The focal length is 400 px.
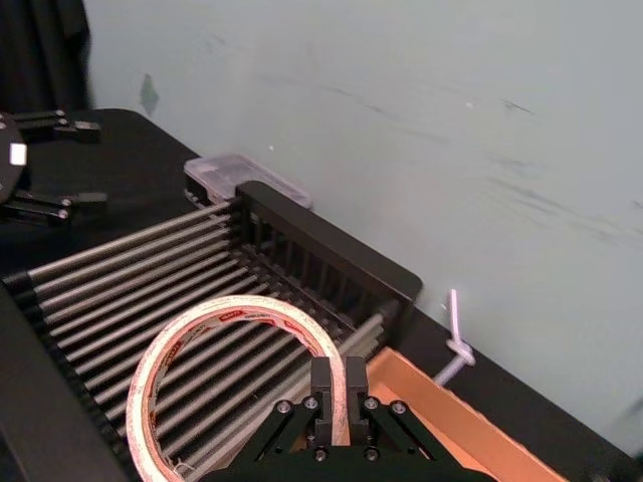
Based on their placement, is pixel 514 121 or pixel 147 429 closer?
pixel 147 429

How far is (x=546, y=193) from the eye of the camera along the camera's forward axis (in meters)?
0.302

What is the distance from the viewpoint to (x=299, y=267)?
397 millimetres

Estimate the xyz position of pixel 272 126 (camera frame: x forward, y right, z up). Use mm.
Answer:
(503, -65, 154)

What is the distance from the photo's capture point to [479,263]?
362mm

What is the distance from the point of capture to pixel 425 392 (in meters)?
0.306

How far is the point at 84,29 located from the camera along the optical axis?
813mm

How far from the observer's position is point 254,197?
389 mm

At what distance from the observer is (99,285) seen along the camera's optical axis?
1.071 ft

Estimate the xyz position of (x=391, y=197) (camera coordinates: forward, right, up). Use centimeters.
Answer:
(40.8, 6.9, 5.1)

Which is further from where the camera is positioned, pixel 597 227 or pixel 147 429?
pixel 597 227

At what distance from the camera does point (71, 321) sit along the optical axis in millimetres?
326

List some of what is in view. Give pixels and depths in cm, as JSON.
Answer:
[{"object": "white tape", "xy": [230, 309], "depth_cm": 18.8}]

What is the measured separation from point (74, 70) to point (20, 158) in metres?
0.734

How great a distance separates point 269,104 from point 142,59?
360mm

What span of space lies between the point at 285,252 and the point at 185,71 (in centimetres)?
38.6

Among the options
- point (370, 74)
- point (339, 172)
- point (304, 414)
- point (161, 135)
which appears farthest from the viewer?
point (161, 135)

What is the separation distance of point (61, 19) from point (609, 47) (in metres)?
0.955
